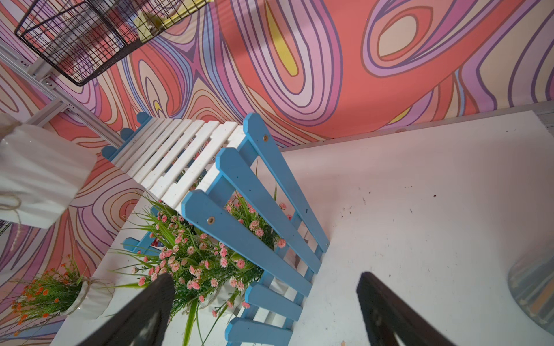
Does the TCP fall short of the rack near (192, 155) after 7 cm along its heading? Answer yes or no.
Yes.
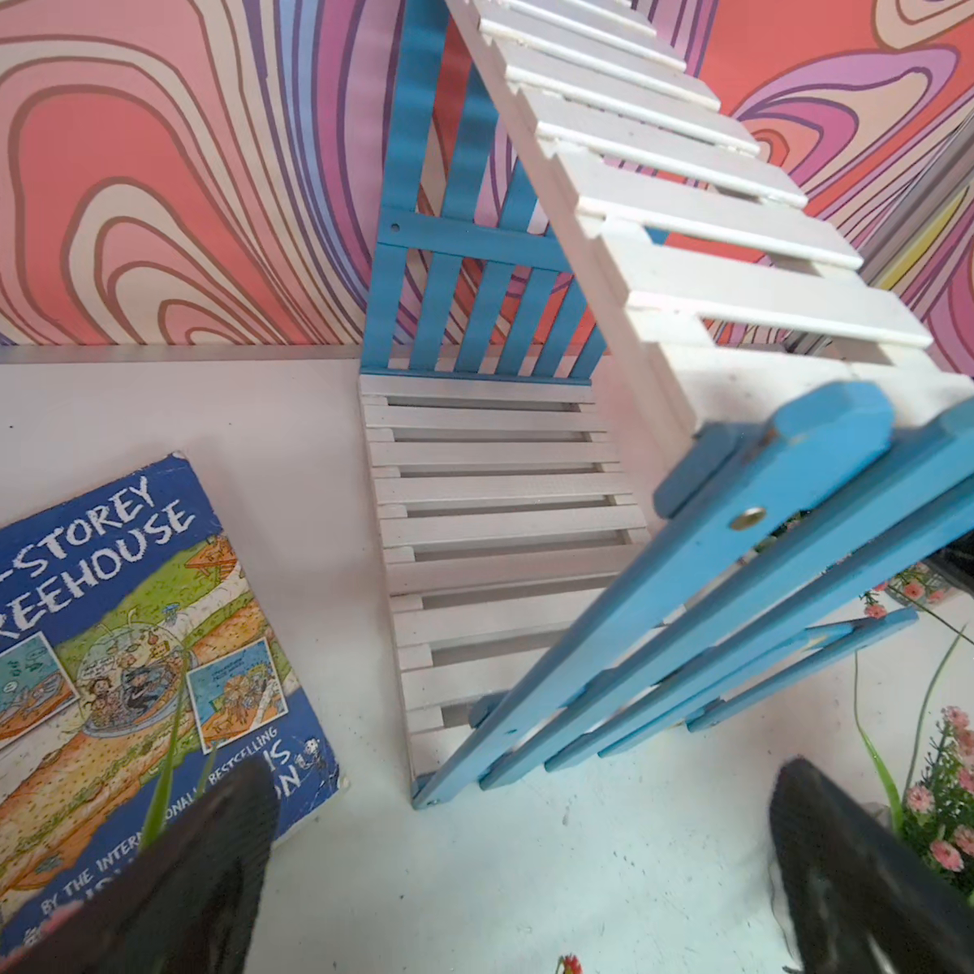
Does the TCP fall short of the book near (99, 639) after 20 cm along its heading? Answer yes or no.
No.
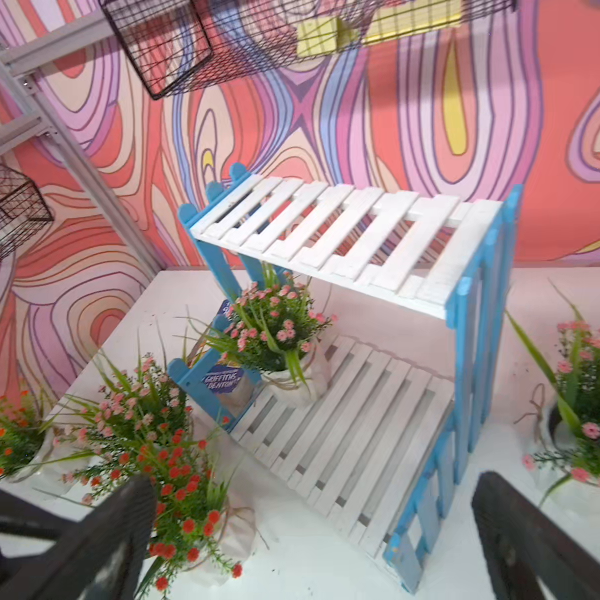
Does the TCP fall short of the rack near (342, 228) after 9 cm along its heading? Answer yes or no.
Yes.
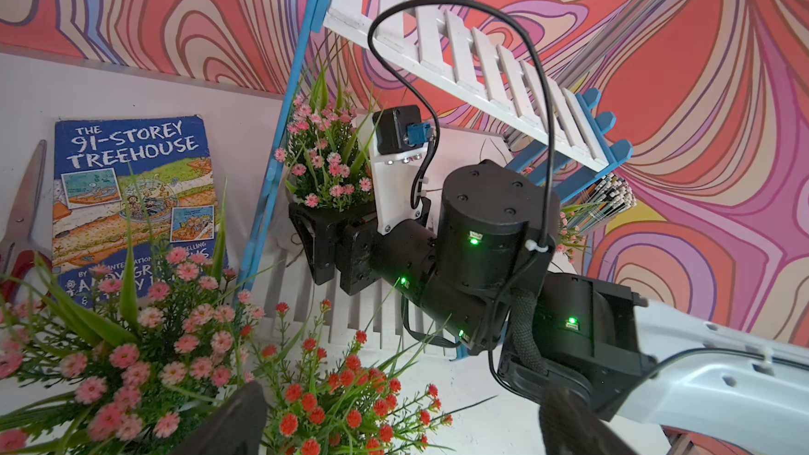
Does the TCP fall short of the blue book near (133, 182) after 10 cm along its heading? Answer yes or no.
Yes.
